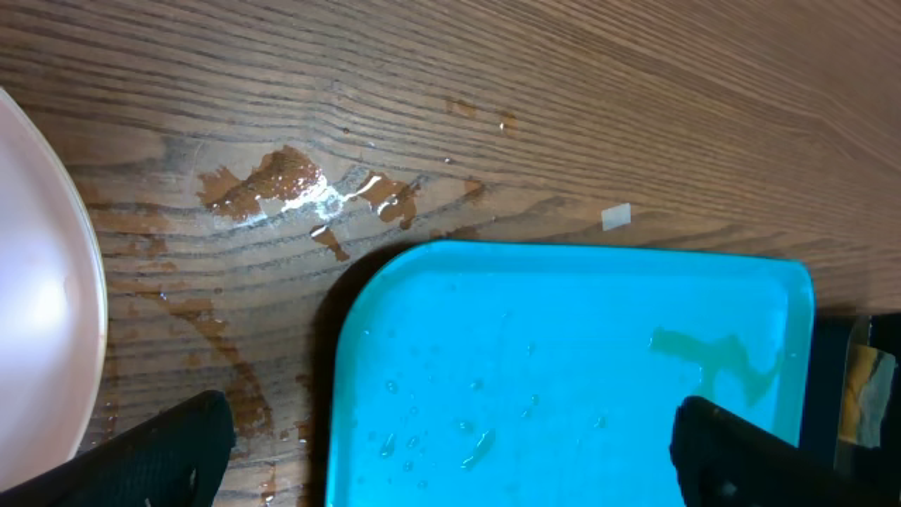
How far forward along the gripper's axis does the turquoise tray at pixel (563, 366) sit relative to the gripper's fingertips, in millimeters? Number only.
133

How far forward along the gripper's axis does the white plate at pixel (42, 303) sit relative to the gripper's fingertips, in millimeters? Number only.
41

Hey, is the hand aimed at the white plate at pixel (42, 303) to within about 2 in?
no

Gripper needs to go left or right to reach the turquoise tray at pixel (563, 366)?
right

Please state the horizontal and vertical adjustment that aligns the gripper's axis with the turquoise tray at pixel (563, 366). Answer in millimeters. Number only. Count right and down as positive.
[64, 98]

